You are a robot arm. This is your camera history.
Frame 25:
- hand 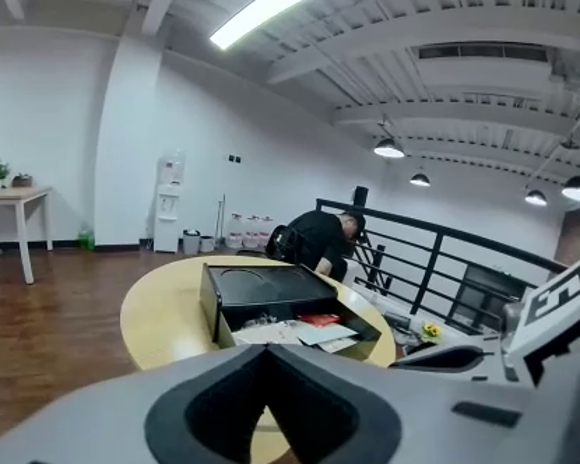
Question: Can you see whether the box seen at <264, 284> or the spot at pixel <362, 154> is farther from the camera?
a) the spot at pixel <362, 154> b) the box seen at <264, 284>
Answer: a)

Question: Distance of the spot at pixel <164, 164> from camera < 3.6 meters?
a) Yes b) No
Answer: a)

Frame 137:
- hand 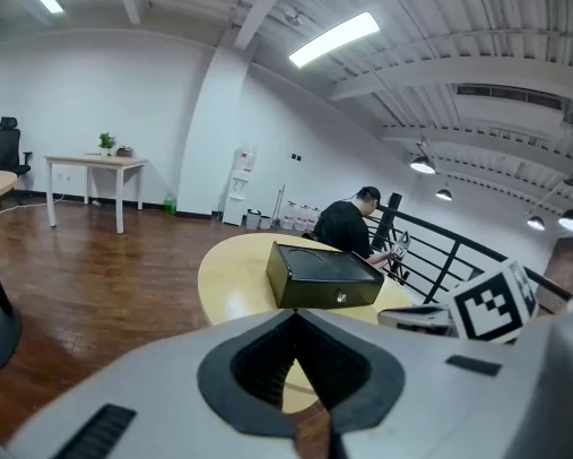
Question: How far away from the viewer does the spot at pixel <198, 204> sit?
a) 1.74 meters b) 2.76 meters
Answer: b)

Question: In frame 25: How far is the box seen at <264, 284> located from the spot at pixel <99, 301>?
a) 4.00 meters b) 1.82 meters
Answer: b)

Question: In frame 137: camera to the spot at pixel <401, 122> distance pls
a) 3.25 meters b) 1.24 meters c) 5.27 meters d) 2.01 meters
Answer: a)

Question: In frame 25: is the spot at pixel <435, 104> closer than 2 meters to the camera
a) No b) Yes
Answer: a)

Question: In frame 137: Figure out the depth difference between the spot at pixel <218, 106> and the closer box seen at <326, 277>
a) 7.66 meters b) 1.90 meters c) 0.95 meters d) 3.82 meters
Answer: b)

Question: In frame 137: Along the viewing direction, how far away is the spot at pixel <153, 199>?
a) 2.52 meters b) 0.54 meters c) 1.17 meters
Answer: a)

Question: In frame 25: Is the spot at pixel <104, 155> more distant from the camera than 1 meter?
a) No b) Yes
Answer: b)

